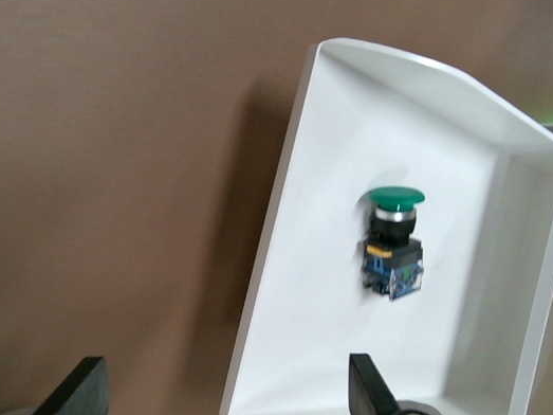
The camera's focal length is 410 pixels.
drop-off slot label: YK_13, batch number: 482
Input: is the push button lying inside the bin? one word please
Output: yes
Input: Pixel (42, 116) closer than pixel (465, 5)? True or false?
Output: True.
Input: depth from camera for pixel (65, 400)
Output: Looks like 11.5 cm.
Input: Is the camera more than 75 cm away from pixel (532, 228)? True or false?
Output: False.
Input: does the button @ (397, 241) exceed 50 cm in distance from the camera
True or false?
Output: False.
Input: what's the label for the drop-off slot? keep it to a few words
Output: it's YK_13
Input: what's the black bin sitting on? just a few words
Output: the bin is white, on a brown surface
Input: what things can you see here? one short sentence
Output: there's a green push button switch in a white bin on a brown surface, with dark gripper fingers at the bottom edge.
